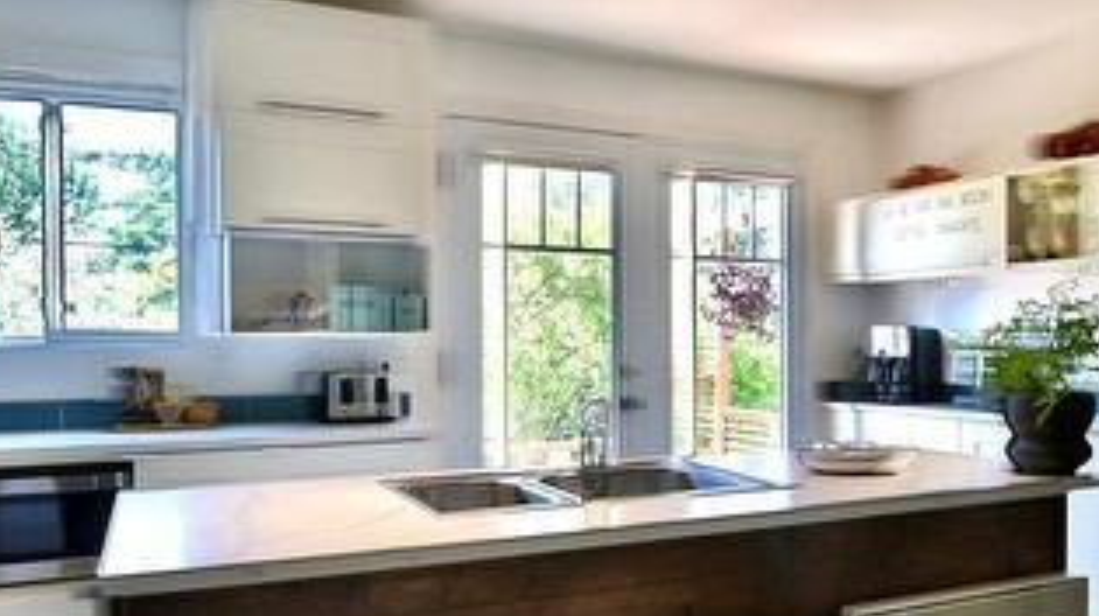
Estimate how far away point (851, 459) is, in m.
2.326
